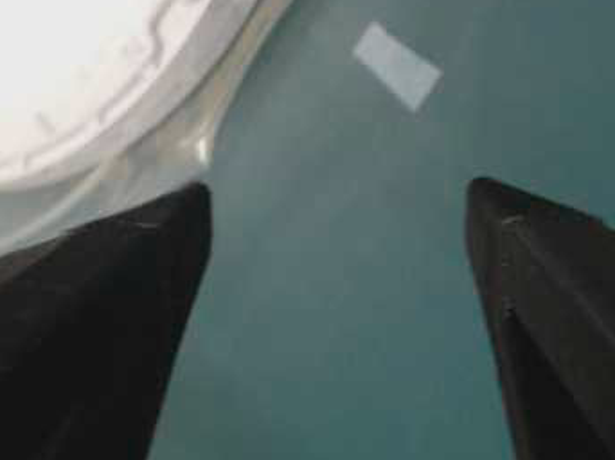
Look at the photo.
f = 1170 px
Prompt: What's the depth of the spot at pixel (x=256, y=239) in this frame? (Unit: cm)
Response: about 22.3 cm

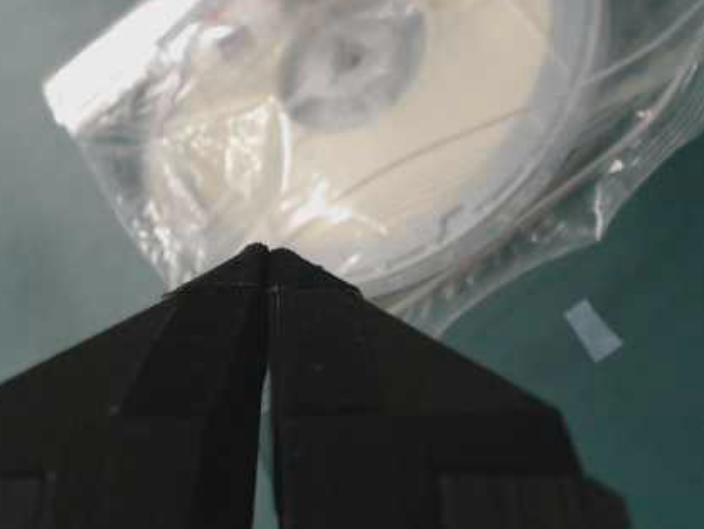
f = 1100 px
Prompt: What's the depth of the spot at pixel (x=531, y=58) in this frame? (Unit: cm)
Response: about 33.2 cm

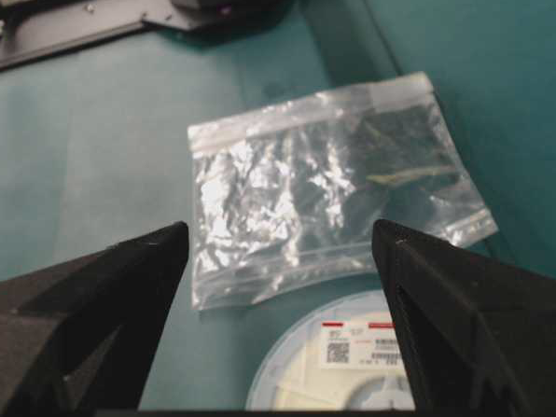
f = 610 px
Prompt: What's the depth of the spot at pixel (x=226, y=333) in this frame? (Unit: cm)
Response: about 41.3 cm

